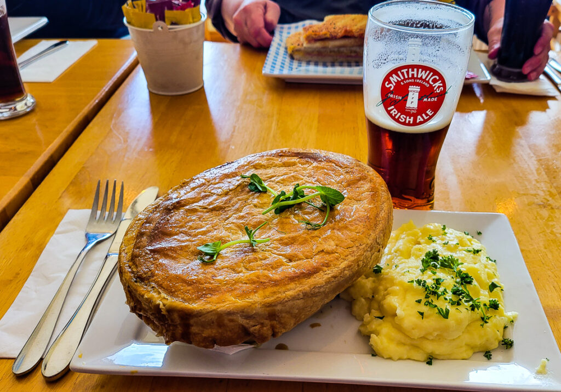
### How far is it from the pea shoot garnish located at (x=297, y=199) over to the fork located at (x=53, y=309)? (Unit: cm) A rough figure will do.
18

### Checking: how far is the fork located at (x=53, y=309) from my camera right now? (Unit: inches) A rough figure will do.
17

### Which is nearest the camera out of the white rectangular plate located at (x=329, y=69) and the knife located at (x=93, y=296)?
knife

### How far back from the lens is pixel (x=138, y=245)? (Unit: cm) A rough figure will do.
42

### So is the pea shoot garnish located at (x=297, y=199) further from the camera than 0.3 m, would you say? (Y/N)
Y

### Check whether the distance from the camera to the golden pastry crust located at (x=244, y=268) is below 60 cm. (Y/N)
Y

